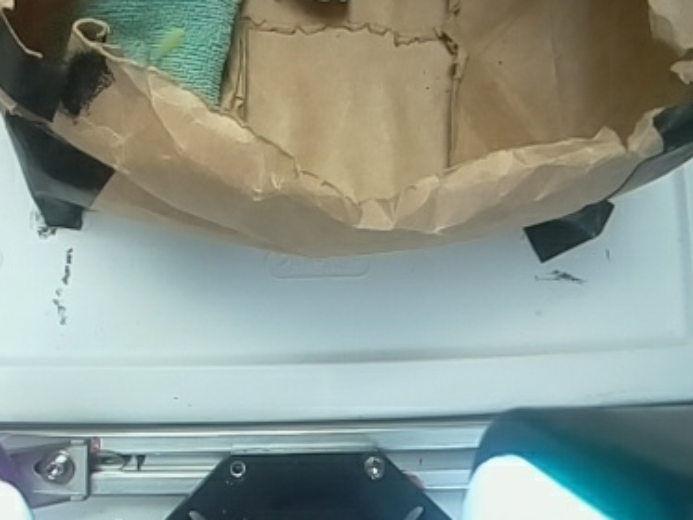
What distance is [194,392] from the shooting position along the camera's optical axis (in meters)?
0.278

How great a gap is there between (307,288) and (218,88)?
10.2cm

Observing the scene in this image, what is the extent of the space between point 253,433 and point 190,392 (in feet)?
0.114

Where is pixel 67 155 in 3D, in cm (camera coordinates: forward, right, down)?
(17.8, -8.5, -3.3)

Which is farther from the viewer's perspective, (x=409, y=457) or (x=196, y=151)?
(x=409, y=457)

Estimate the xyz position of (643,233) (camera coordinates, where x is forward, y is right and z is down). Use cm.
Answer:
(32.4, 14.5, -1.3)

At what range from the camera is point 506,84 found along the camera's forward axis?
1.032 feet

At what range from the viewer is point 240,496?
0.855 feet

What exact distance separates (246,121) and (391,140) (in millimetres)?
71

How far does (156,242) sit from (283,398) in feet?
0.309

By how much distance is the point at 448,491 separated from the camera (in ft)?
0.958

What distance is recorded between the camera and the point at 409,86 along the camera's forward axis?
1.014 ft

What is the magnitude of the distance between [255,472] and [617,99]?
23.0 centimetres

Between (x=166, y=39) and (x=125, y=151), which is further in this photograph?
(x=166, y=39)

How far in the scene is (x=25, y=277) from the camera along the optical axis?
26.9 centimetres

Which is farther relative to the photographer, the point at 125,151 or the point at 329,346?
the point at 329,346

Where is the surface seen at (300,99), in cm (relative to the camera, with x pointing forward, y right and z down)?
(29.9, -2.1, -7.8)

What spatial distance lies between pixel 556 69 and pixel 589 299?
11.3 centimetres

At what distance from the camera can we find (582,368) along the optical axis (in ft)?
1.019

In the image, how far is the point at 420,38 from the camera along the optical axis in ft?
1.019

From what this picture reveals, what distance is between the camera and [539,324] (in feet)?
1.016
